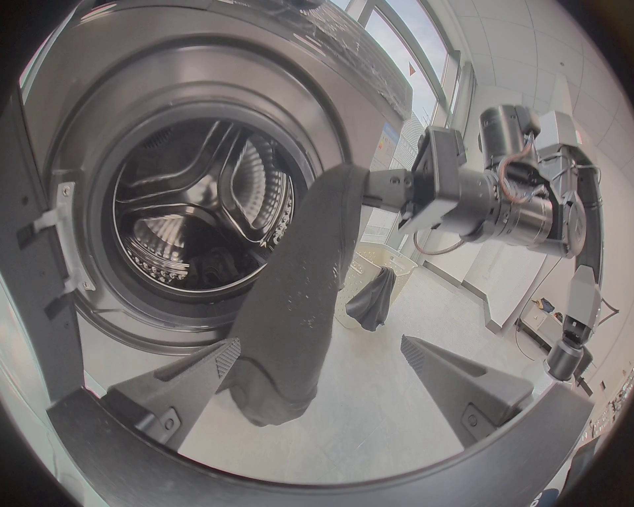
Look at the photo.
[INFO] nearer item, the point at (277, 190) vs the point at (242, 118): the point at (242, 118)
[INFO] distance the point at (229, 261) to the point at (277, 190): 29 cm
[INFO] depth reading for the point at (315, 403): 38 cm
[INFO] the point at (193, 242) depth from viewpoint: 42 cm
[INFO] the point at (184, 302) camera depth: 25 cm
